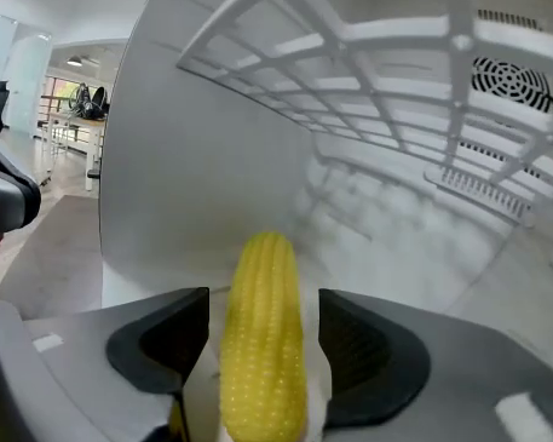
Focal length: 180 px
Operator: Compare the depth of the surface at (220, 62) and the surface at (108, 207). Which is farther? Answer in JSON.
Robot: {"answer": "surface at (108, 207)"}
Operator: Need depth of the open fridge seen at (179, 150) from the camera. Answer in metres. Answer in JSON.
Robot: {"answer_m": 0.12}
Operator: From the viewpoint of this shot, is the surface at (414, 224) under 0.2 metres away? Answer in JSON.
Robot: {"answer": true}
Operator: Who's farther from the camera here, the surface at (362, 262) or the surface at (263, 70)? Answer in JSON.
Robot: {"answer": "surface at (362, 262)"}
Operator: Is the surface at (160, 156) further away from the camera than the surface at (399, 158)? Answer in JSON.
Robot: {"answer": false}
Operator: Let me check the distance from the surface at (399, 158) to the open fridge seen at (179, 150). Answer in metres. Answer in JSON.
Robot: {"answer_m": 0.20}
